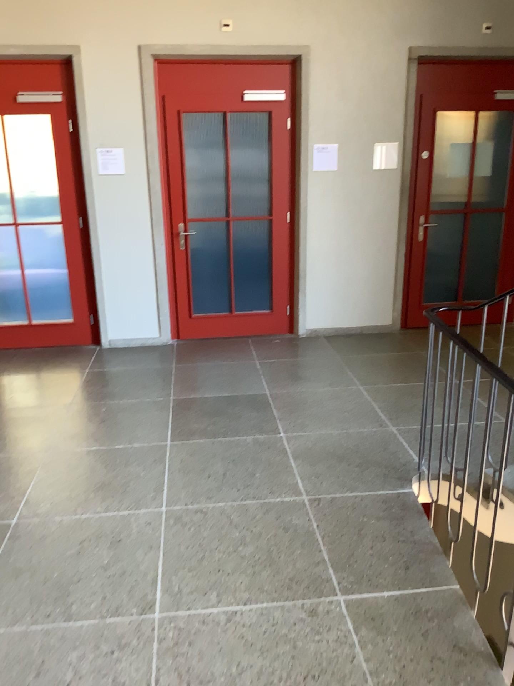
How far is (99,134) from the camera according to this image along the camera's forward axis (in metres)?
4.68

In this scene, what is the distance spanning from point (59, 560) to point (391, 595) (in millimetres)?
1359

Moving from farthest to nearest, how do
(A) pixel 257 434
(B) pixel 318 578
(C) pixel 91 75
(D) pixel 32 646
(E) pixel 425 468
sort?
(C) pixel 91 75 > (A) pixel 257 434 > (E) pixel 425 468 > (B) pixel 318 578 > (D) pixel 32 646

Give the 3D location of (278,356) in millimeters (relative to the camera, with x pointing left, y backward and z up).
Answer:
(-191, -4812, -177)

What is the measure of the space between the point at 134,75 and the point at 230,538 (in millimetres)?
3753

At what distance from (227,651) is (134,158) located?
3931 mm

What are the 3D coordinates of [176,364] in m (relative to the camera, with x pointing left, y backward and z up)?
(0.65, -4.67, -0.24)

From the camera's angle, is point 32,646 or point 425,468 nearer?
point 32,646

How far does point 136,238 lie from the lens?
486 centimetres

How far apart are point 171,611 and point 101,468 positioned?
1152mm

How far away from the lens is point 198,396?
4.03m

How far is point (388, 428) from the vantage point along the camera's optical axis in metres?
3.52

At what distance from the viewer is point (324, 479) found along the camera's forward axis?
2.96 metres

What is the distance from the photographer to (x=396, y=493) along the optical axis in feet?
9.31

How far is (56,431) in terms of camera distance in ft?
11.5

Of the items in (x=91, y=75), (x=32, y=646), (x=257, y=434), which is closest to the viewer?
(x=32, y=646)

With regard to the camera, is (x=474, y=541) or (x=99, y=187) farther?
(x=99, y=187)

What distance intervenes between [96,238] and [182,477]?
8.54ft

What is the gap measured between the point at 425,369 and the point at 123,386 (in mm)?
2400

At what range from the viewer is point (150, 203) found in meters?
4.89

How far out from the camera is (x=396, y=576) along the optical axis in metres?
2.27

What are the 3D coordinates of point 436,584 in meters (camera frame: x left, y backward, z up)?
(-0.71, -2.22, -0.97)

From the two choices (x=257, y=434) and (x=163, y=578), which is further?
(x=257, y=434)
